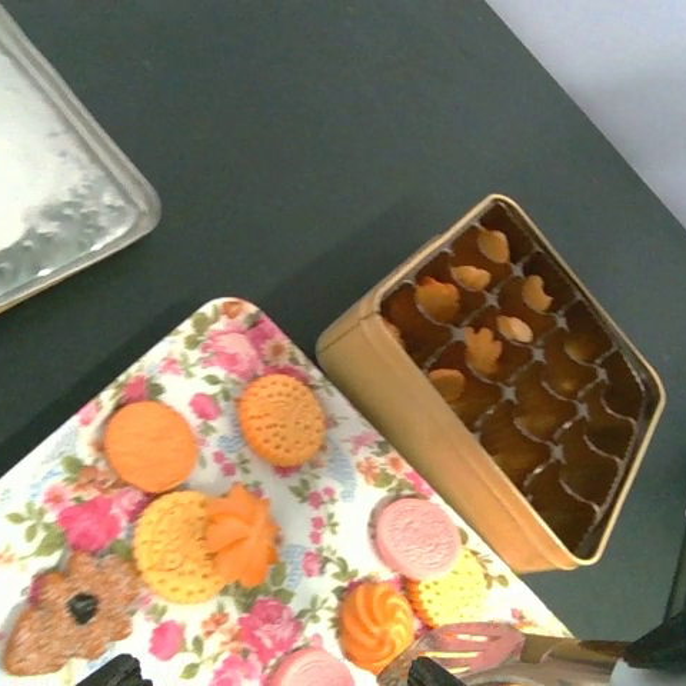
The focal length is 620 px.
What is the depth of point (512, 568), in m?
0.342
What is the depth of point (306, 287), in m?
0.376
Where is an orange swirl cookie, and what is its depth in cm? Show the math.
Position in the image: (376, 622)
Edges: (345, 651), (402, 593)
Apparent size = sqrt((402 - 345)^2 + (651 - 593)^2) = 81 px
Physical size ≈ 3.9 cm
Depth = focal length * physical size / apparent size = 620 * 3.9 / 81 = 29.9 cm
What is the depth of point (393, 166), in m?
0.468
